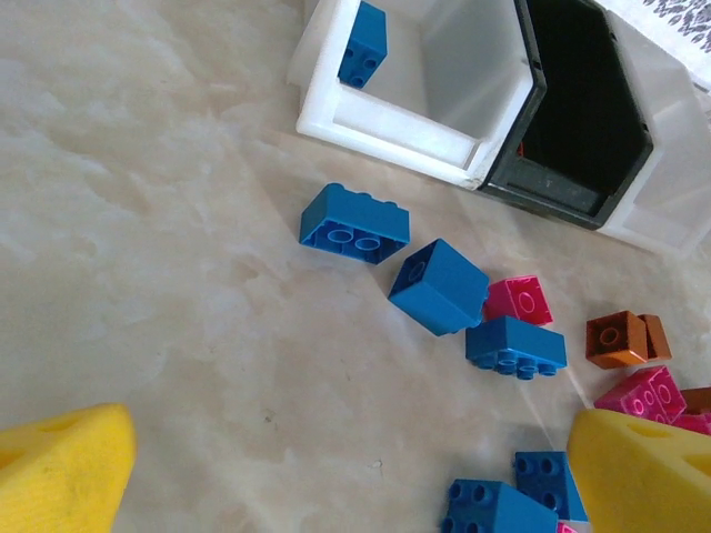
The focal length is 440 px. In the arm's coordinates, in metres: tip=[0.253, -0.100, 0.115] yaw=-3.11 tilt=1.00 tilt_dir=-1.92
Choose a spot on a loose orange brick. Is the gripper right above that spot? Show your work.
Loose orange brick: at (617, 339)
Where the gripper would land: (221, 450)
Gap right in the image ≈ 0.254 m
Gap up in the image ≈ 0.078 m
Image right, in the arm's axes = (cos(yaw), sin(yaw)) = (cos(-3.11), sin(-3.11)) = (-1.000, -0.032)
Image up, in the arm's axes = (-sin(yaw), cos(yaw)) = (0.032, -1.000)
Move = gap right × image right + gap up × image up = 0.254 × (-1.000, -0.032) + 0.078 × (0.032, -1.000) = (-0.252, -0.086) m
Goal = tip + move = (0.253, -0.100) + (-0.252, -0.086) = (0.001, -0.186) m
Distance to move = √((-0.252)² + (-0.086)²) = 0.266 m
Lined up (within 0.02 m)? 0.266 ≥ 0.02, so no
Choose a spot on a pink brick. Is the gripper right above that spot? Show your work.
Pink brick: at (517, 301)
Where the gripper would land: (221, 450)
Gap right in the image ≈ 0.160 m
Gap up in the image ≈ 0.088 m
Image right, in the arm's axes = (cos(yaw), sin(yaw)) = (cos(-3.11), sin(-3.11)) = (-1.000, -0.032)
Image up, in the arm's axes = (-sin(yaw), cos(yaw)) = (0.032, -1.000)
Move = gap right × image right + gap up × image up = 0.160 × (-1.000, -0.032) + 0.088 × (0.032, -1.000) = (-0.157, -0.093) m
Goal = tip + move = (0.253, -0.100) + (-0.157, -0.093) = (0.096, -0.193) m
Distance to move = √((-0.157)² + (-0.093)²) = 0.182 m
Lined up (within 0.02 m)? 0.182 ≥ 0.02, so no
